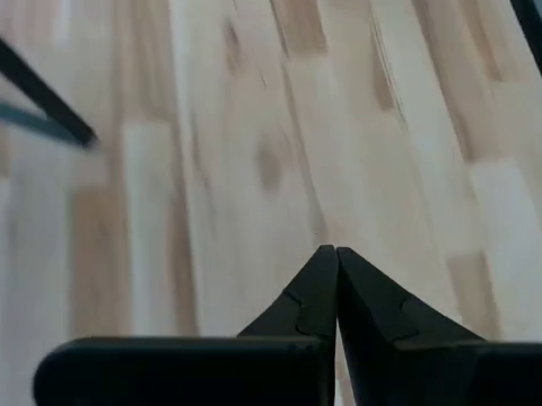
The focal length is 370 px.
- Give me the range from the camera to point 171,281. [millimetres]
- 266 mm.
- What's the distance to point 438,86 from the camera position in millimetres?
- 306 mm.
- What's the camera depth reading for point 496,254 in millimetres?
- 261 mm.
